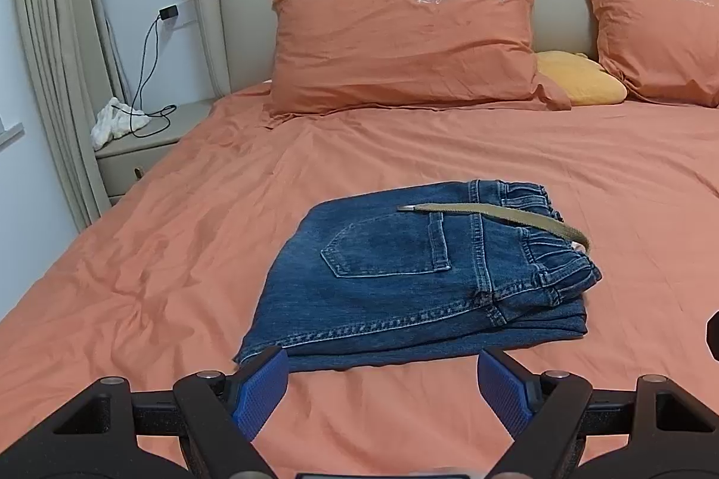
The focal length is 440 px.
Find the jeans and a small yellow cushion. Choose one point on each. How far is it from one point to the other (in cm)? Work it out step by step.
Jeans: at (368, 283), depth ≈ 41.4 cm
Small yellow cushion: at (583, 79), depth ≈ 88.3 cm
Difference in the image plane ≈ 63.1 cm
Depth difference = 88.3 − 41.4 = 46.9 cm
Distance = √(difference in the image plane² + depth difference²) = √(63.1² + 46.9²) = 78.6 cm
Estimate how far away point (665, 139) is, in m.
0.69
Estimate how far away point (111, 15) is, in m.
1.28
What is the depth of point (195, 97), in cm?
142.7
